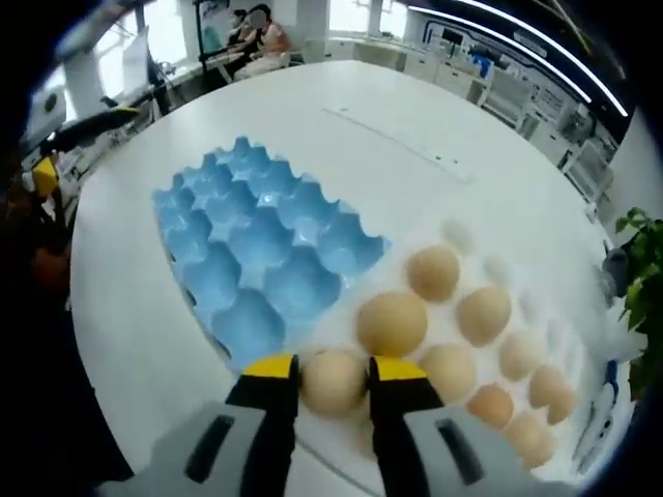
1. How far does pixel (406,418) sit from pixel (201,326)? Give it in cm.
Roughly 16.9cm.
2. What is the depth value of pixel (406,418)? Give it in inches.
Roughly 2.0in.
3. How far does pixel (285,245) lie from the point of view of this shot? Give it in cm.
Roughly 16.6cm.
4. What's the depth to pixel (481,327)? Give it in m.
Roughly 0.118m.
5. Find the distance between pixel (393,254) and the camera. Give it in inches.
Roughly 6.2in.
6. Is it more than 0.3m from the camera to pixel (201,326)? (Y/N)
N.
